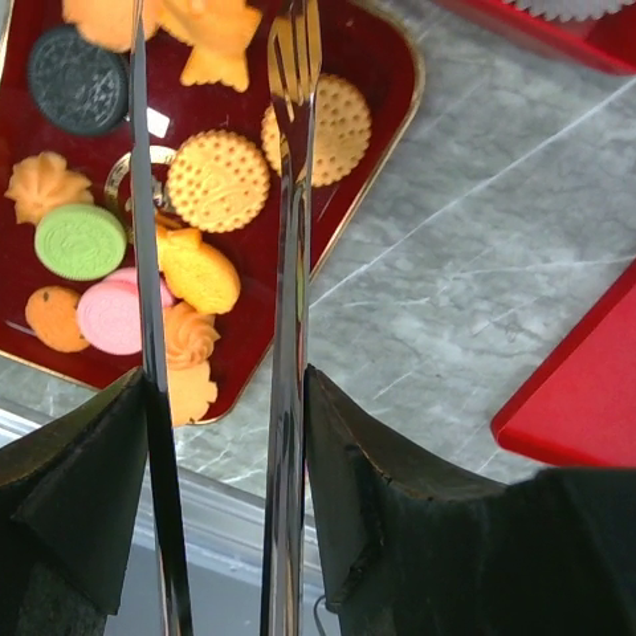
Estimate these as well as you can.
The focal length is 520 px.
Operator: Which way would you flick the round golden cookie at x=217, y=178, right or left from the camera's view, to widen its gap to the orange flower cookie at x=41, y=184? Format: JSON
Robot: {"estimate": "right"}
Operator: Splitting the image down the middle, would the right piece hold more or less of the orange flower cookie at x=41, y=184 than the left piece? Format: JSON
Robot: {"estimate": "less"}
Operator: If the robot grabbed at the view's centre and missed the round golden cookie at x=217, y=178, which way should the next attempt move, left or right? Format: JSON
Robot: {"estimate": "left"}
